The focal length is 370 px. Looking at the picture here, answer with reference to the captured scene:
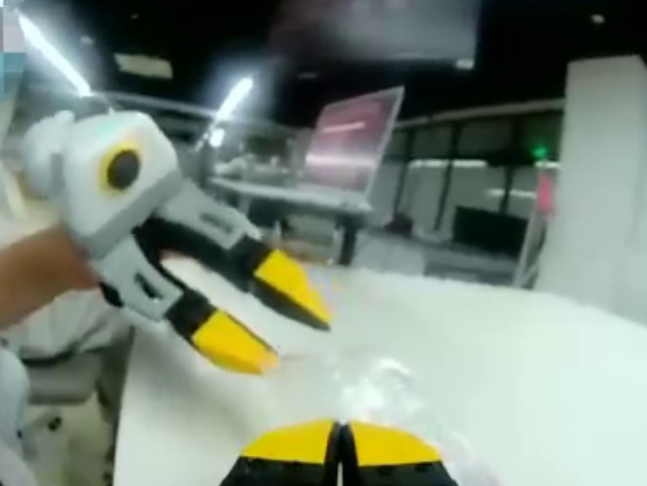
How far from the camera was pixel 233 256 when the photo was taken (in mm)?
188

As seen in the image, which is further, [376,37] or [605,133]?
[605,133]

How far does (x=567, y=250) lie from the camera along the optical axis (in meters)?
2.605

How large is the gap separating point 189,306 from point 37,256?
0.553ft

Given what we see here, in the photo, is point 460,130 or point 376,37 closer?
point 376,37

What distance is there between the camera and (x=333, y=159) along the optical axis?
0.846 metres

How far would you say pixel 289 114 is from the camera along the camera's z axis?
15.958 ft

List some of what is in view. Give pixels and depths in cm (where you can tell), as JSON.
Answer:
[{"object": "white tabletop", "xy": [621, 411], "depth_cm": 23.3}, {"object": "clear bag", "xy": [380, 390]}]

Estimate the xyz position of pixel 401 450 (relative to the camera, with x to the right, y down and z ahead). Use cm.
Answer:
(2.0, 5.5, 8.5)

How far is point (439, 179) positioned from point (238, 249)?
453.3 cm

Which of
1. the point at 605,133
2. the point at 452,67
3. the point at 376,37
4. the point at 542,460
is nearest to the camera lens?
the point at 542,460

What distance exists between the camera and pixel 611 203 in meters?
2.299

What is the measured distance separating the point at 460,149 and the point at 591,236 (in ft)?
6.999

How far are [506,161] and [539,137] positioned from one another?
49.0 centimetres

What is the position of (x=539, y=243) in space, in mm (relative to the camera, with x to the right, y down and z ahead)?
(1866, 0, 2825)

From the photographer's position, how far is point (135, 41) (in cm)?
357.8

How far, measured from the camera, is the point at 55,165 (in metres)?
0.158

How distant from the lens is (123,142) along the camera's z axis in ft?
0.542
